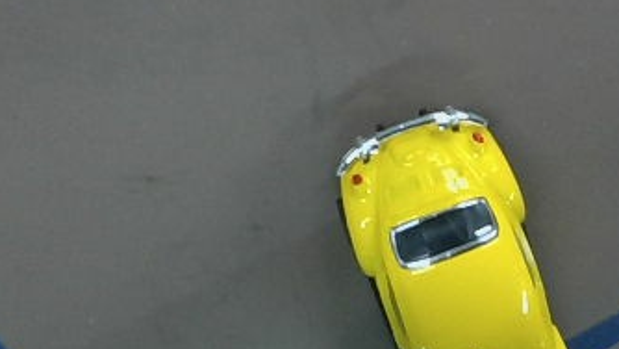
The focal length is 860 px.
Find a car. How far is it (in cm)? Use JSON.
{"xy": [430, 205], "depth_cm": 21.0}
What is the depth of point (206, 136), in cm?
22.9
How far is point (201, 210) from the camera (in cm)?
23.6
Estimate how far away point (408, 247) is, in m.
0.21
